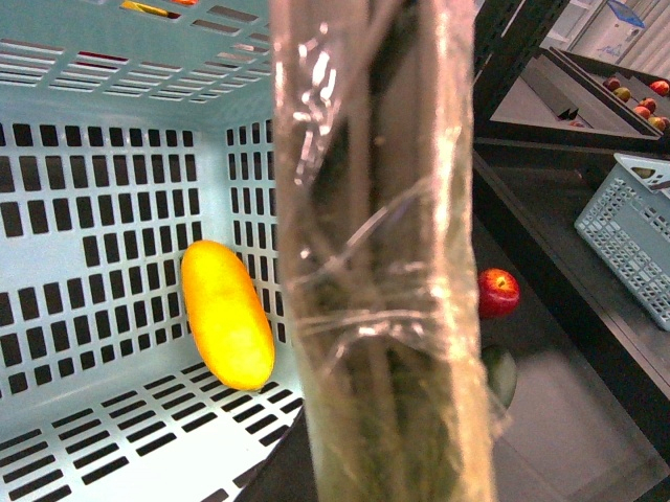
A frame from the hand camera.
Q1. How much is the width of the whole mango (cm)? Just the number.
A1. 5.5

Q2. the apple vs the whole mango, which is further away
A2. apple

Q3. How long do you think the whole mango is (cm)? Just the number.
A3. 12.4

